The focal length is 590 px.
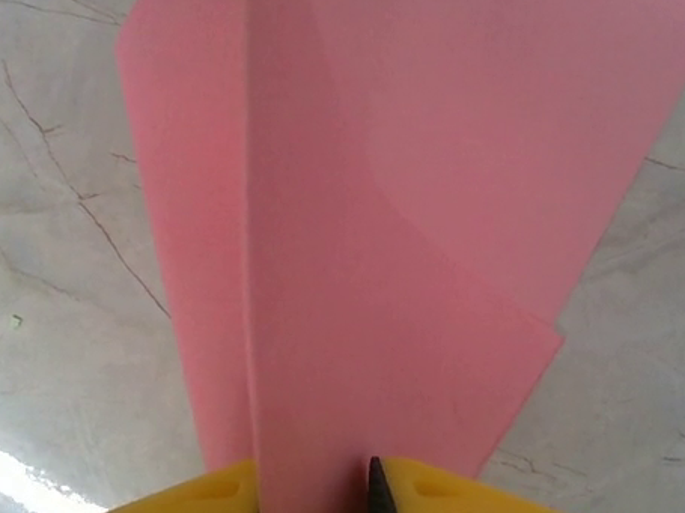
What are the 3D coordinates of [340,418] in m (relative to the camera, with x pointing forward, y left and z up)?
(0.101, 0.000, -0.028)

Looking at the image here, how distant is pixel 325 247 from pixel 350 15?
0.140 ft

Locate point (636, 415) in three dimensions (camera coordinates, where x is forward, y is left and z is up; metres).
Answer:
(0.105, -0.051, -0.028)

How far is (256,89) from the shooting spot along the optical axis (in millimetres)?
106

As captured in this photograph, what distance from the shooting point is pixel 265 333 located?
102mm

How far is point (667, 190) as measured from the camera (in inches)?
4.27

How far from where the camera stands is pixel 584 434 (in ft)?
0.342

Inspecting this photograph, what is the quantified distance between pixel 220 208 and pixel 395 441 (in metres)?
0.051

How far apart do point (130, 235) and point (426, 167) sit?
0.180ft

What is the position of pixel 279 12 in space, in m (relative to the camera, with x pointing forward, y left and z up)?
(0.107, 0.012, 0.044)

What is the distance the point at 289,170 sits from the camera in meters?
0.105

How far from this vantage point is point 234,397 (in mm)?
102

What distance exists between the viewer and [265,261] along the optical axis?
10.3 cm

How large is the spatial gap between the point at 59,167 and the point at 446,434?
0.277ft

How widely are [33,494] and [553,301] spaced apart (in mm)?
98

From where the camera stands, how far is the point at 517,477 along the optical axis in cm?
10.3

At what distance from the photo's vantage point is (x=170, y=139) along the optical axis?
0.106 meters

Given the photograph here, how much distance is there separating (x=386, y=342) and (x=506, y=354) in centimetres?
2.1
